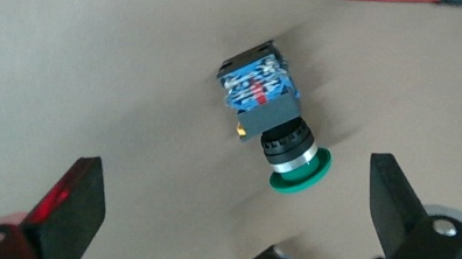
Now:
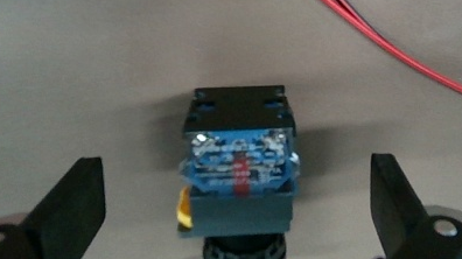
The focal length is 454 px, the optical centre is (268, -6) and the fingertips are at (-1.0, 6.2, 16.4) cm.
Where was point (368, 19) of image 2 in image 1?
out of view
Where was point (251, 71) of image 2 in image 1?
[248, 37]
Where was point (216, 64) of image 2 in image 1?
[227, 43]
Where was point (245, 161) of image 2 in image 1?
[255, 82]
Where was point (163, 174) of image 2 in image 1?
[220, 110]
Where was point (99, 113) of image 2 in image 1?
[176, 95]
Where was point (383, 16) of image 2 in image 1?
out of view
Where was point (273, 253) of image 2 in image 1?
[299, 133]
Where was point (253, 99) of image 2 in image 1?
[253, 51]
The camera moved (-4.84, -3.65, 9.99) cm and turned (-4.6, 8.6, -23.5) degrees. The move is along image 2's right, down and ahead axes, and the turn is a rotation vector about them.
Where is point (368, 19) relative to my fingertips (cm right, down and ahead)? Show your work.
Same point in image 1: out of view, so can't triangulate
Depth ≈ 15.7 cm
Right of the camera = (x - centre x) * depth / focal length = (368 - 268) * 15.7 / 454 = 3.5 cm
Down from the camera = (y - centre y) * depth / focal length = (19 - (-6)) * 15.7 / 454 = 0.9 cm
Offset = (right, down, depth) - fingertips = (3.5, 0.9, 15.7) - (-1.0, 6.2, 16.4) = (4.5, -5.3, -0.7) cm
Is that point where the fingertips would close? no
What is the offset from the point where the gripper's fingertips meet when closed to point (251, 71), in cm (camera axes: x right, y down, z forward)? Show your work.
Same point in image 1: (248, 37)
Lens distortion: small
Without the rotation = (248, 37) rotated by (4.6, -8.6, 23.5) degrees = (172, -24)
Shift in y = -24 - 71 = -95 px
Pixels from centre = -24 - (-6) = -18 px
Depth = (focal length * move down - pixels from centre * move ahead) / shift = (454 * (-3.65) - (-18) * 9.99) / (-95) = (-1657.1 - (-179.82)) / (-95) = -1477.28 / (-95) = 15.6 cm
Right of the camera = (x - centre x) * depth / focal length = (251 - 268) * 15.6 / 454 = -0.6 cm
Down from the camera = (y - centre y) * depth / focal length = (71 - (-6)) * 15.6 / 454 = 2.6 cm
Offset = (right, down, depth) - fingertips = (-0.6, 2.6, 15.6) - (-1.0, 6.2, 16.4) = (0.4, -3.6, -0.8) cm
Is that point where the fingertips would close? no
